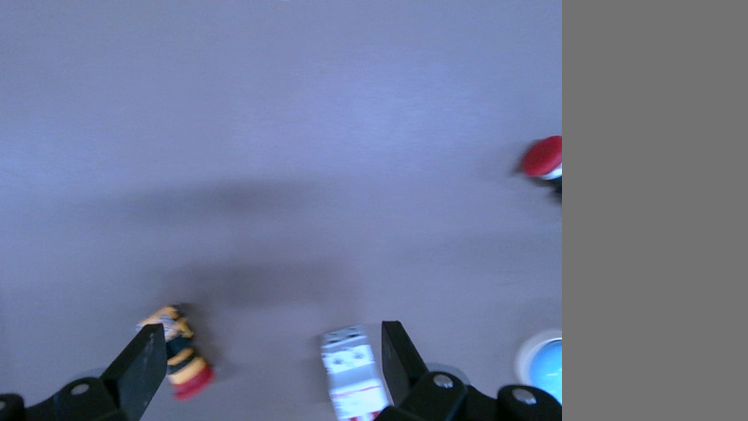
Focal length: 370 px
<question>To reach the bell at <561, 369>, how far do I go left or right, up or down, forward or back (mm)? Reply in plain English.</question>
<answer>Roughly 230 millimetres to the right, 100 millimetres down and 124 millimetres forward.</answer>
